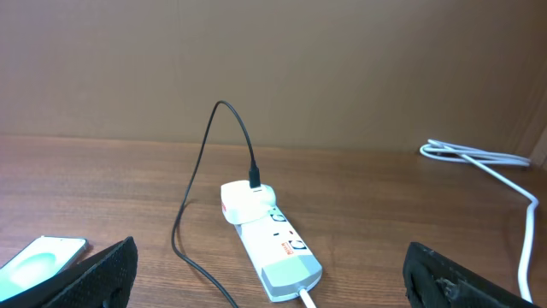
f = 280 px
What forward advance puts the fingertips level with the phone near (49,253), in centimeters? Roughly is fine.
17 cm
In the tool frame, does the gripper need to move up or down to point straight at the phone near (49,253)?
down
